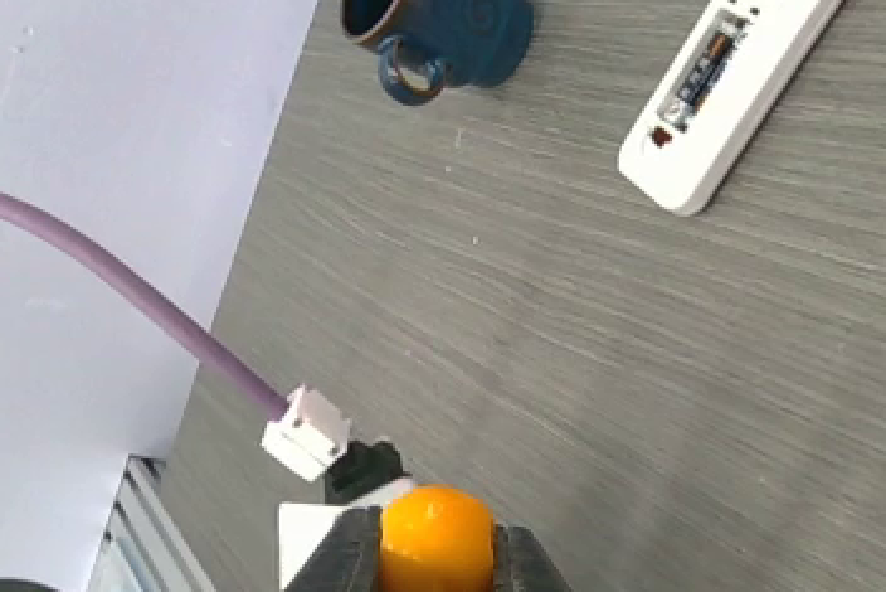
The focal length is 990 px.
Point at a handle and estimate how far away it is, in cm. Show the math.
Pixel: (398, 51)
Edge pixels: (411, 41), (411, 104)
Apparent span = 104 - 41 = 63 px
Physical span ≈ 2.9 cm
Depth = focal length * physical span / apparent span = 990 * 2.9 / 63 = 45.6 cm
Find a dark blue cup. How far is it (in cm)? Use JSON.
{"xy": [429, 3], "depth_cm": 45.2}
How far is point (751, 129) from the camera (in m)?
0.367
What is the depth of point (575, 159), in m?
0.452
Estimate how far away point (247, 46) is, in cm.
74.6
